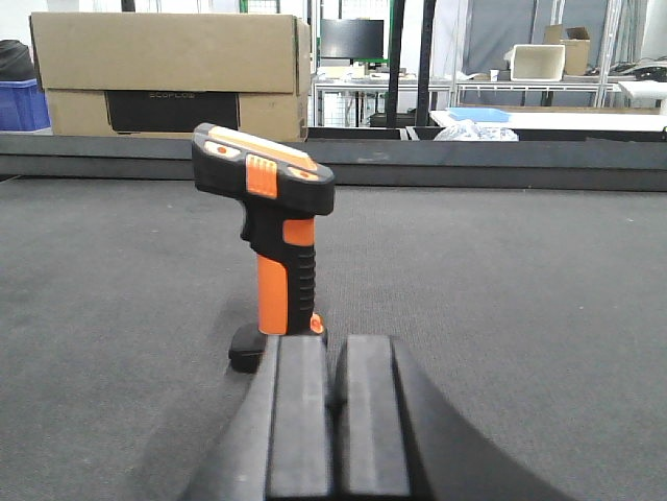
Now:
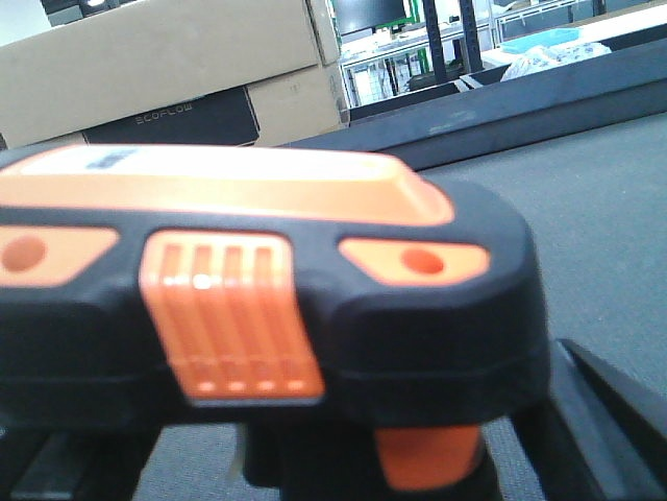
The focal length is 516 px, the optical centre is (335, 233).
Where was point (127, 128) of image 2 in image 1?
[140, 98]
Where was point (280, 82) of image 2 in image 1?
[263, 97]
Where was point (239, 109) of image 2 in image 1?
[229, 107]
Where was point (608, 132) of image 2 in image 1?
[468, 191]
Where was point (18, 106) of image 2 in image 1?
[61, 59]
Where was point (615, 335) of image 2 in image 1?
[403, 278]
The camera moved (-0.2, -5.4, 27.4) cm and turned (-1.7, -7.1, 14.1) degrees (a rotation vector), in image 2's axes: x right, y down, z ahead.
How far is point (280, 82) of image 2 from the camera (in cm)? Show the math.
Same point in image 1: (263, 97)
Lens distortion: small
Without the rotation = (263, 97) rotated by (1.7, 7.1, -14.1) degrees = (294, 96)
Disparity in x = 294 - 280 = 14 px
Pixels from centre = 294 - 335 = -41 px
Depth = (focal length * move right - pixels from centre * move ahead) / disparity = (516 * (-0.2) - (-41) * 27.4) / 14 = (-103.2 - (-1123.4)) / 14 = 1020.2 / 14 = 72.9 cm
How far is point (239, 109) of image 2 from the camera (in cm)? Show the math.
Same point in image 1: (229, 107)
Lens distortion: small
Without the rotation = (229, 107) rotated by (1.7, 7.1, -14.1) degrees = (264, 115)
Disparity in x = 264 - 239 = 25 px
Pixels from centre = 264 - 335 = -71 px
Depth = (focal length * move right - pixels from centre * move ahead) / disparity = (516 * (-0.2) - (-71) * 27.4) / 25 = (-103.2 - (-1945.4)) / 25 = 1842.2 / 25 = 73.7 cm
